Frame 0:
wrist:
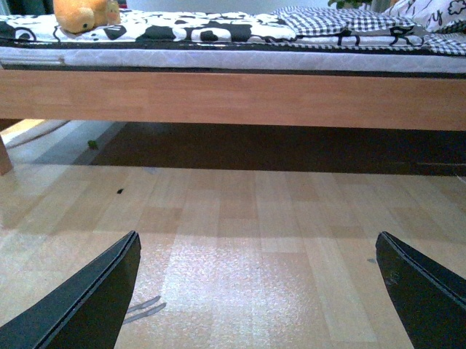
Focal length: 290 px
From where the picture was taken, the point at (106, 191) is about 1081 mm away.
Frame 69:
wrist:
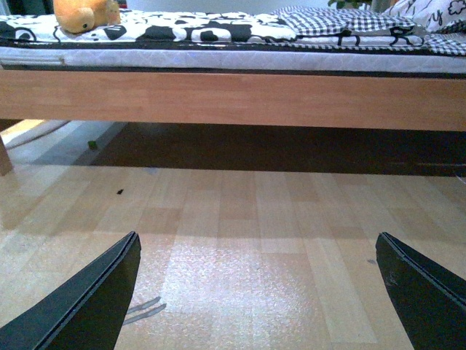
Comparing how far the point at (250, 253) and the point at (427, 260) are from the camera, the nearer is the point at (427, 260).
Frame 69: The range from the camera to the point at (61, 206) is 1010 mm.
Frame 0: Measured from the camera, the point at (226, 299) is 704 mm away.
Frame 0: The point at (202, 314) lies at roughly 668 mm from the camera.
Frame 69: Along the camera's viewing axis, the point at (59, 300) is 68 mm out.
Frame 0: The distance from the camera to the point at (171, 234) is 907 mm.
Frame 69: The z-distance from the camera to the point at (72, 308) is 66 mm.
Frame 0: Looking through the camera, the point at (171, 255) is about 832 mm away.
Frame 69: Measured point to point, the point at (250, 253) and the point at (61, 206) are 683 mm apart.
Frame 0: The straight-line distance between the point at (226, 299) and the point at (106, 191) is 644 mm.
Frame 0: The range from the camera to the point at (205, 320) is 654 mm.
